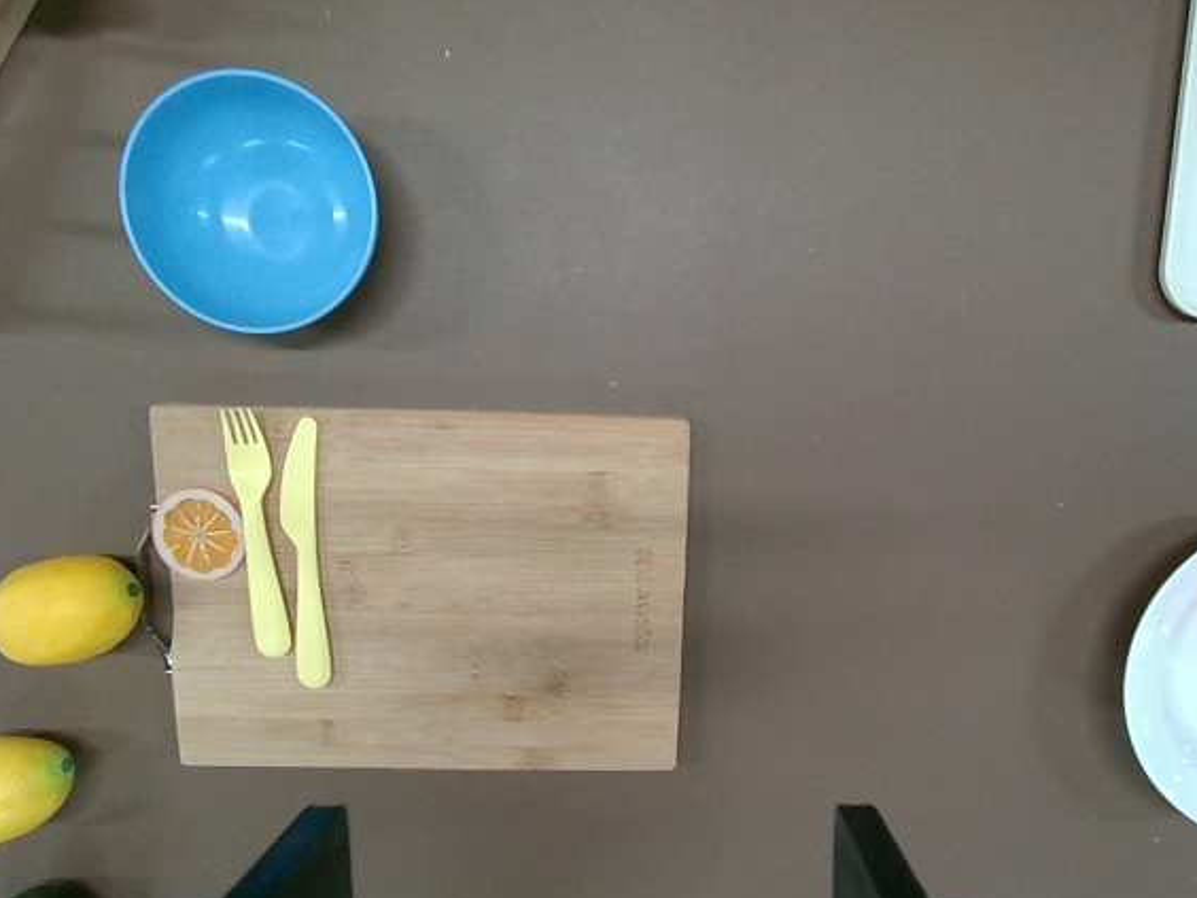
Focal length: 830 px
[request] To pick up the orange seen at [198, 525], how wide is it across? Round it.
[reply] 5 cm
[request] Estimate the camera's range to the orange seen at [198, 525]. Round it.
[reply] 50 cm
